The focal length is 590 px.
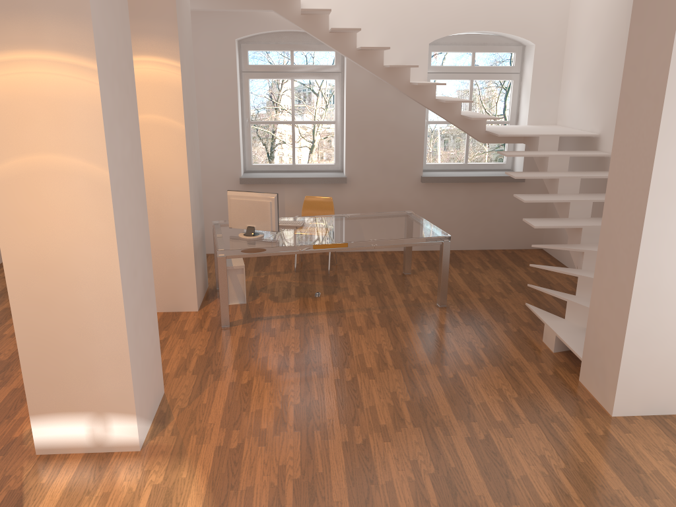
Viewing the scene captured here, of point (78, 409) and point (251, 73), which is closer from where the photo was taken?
point (78, 409)

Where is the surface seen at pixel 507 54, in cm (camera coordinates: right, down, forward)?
(264, -310, 913)

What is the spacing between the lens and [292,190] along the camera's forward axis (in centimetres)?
742

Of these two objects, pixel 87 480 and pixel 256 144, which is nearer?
pixel 87 480

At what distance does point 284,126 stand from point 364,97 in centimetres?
240

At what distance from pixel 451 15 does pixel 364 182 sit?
2.22 metres

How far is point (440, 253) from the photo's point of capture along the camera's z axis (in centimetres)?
578

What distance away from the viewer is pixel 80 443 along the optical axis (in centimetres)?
361

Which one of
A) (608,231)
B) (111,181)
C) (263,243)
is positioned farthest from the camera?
(263,243)

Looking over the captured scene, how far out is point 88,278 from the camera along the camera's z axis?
3.30m

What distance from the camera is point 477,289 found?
6399 millimetres

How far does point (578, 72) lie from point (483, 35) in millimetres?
1280

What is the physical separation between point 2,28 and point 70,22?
13.0 inches

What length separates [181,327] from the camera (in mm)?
5410

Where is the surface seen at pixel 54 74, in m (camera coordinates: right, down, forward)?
(-1.44, -0.91, 2.97)

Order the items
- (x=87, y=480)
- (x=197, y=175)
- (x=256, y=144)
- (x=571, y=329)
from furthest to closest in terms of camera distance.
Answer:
1. (x=256, y=144)
2. (x=197, y=175)
3. (x=571, y=329)
4. (x=87, y=480)

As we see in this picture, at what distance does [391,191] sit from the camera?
7514 millimetres

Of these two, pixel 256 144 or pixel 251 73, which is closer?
pixel 251 73

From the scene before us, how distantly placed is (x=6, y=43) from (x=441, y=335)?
3928 mm

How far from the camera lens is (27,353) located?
3412 millimetres

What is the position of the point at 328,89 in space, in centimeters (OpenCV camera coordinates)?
(-15, -255, 911)

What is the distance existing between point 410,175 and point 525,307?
239cm

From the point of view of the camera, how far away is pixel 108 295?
3341 millimetres
